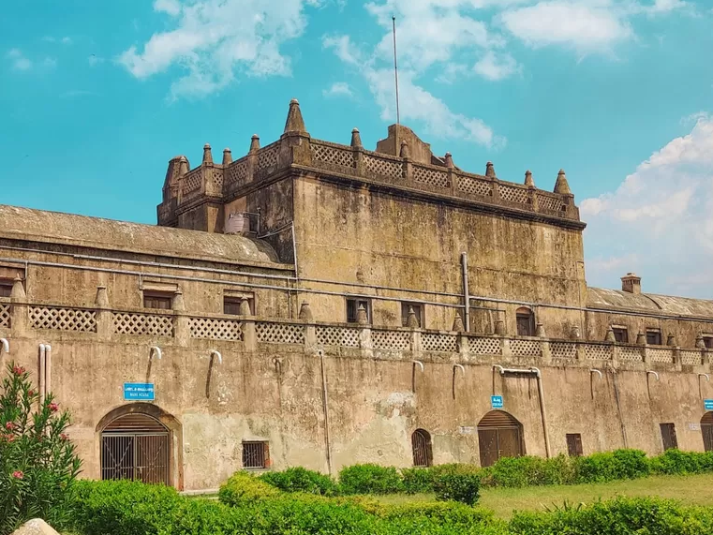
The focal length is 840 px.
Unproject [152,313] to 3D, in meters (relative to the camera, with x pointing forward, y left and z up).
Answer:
(17.80, 4.42, -0.99)

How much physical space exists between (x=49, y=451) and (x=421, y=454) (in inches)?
563

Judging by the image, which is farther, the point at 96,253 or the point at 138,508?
the point at 96,253

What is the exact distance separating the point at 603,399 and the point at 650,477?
15.9ft

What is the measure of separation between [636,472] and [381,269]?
349 inches

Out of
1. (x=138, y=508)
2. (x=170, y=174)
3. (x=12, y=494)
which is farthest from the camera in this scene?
(x=170, y=174)

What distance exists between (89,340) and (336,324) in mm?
6639

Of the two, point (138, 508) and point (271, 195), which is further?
point (271, 195)

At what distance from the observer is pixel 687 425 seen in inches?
1184

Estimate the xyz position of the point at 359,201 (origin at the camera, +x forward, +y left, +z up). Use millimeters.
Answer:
(25147, -45, 1916)

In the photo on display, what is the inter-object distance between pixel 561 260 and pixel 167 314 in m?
17.3

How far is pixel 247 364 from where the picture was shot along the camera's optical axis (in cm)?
1896

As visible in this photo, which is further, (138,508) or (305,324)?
(305,324)

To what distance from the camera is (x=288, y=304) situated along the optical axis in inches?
905

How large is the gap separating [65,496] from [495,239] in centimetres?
2139

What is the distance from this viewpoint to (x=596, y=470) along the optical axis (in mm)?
21714

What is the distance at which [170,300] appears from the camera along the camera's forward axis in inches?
810

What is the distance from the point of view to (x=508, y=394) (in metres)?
24.4

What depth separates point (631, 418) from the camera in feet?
91.8

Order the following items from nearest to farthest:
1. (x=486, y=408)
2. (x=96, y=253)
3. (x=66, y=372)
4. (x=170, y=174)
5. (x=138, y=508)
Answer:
(x=138, y=508), (x=66, y=372), (x=96, y=253), (x=486, y=408), (x=170, y=174)

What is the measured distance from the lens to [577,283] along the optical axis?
103 feet

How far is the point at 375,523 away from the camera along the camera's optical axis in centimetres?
881

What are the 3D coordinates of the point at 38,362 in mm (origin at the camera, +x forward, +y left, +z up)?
(15846, 6218, -1844)
